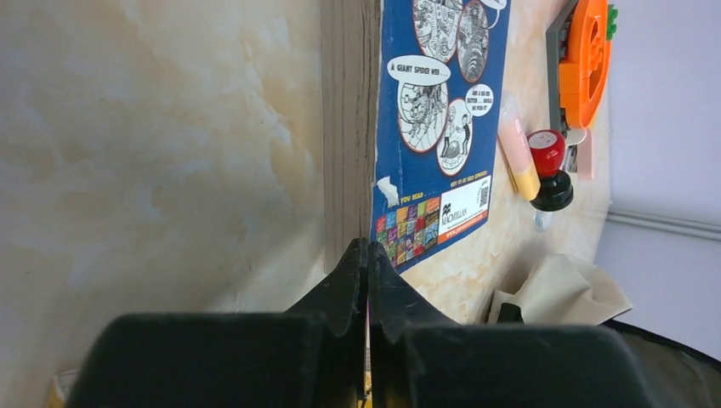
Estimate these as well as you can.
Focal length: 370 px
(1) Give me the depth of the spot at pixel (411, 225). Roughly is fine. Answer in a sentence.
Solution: Measured from the camera, the spot at pixel (411, 225) is 0.17 meters away.
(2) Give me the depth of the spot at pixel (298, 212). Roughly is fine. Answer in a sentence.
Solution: Measured from the camera, the spot at pixel (298, 212) is 0.15 meters away.
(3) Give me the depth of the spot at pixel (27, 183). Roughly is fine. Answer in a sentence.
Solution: Measured from the camera, the spot at pixel (27, 183) is 0.09 meters away.
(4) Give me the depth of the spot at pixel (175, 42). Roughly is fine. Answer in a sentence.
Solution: Measured from the camera, the spot at pixel (175, 42) is 0.10 meters away.
